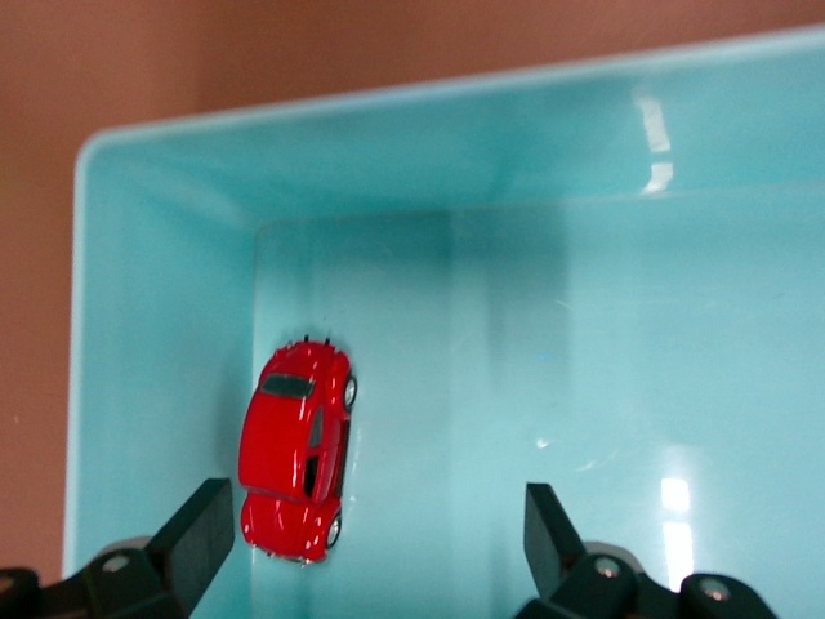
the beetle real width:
5 cm
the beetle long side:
11 cm
